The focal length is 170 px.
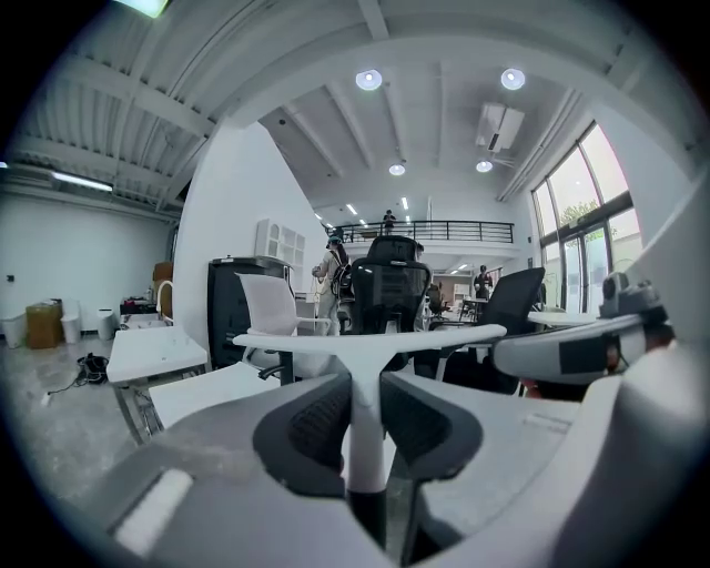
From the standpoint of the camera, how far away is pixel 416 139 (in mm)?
3996

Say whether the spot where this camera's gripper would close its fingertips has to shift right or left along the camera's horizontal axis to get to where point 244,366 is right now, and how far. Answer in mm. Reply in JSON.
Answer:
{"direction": "left", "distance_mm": 501}

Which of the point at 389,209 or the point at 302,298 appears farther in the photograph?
the point at 389,209

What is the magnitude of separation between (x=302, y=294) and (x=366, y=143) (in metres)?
5.313

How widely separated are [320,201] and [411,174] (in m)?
3.547

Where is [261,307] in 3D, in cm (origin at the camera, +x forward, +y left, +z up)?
(94.0, 59.1, -12.4)

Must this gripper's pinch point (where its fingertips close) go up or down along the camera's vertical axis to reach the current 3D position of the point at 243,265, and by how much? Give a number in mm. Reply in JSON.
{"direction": "up", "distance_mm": 214}

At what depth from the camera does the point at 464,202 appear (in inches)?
188.90

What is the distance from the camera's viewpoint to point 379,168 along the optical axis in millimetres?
5318

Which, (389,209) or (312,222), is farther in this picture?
(389,209)

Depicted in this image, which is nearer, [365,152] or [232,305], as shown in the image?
[232,305]

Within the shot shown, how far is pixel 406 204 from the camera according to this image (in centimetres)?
543.7

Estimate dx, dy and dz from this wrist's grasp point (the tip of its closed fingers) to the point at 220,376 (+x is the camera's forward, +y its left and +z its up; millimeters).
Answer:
(387, 542, -293)

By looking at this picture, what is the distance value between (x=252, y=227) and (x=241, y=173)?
2.751ft

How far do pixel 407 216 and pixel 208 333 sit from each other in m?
6.075

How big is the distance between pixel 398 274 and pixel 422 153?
6024 mm

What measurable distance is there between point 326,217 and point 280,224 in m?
4.360

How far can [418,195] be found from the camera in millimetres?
5193

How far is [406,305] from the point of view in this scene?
3.372 ft

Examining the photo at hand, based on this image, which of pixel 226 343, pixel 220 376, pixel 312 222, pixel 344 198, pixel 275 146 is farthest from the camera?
pixel 344 198

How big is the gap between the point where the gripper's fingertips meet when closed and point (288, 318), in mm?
1216

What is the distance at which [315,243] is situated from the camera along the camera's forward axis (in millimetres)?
3881

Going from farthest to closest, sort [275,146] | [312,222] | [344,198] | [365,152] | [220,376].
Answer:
1. [344,198]
2. [365,152]
3. [312,222]
4. [275,146]
5. [220,376]

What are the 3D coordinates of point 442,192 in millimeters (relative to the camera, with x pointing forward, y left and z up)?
(4981, -2914, 3302)

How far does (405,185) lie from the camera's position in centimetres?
524.5

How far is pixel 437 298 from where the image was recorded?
184.25 inches

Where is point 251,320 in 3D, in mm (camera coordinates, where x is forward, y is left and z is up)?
(842, 598, -182)
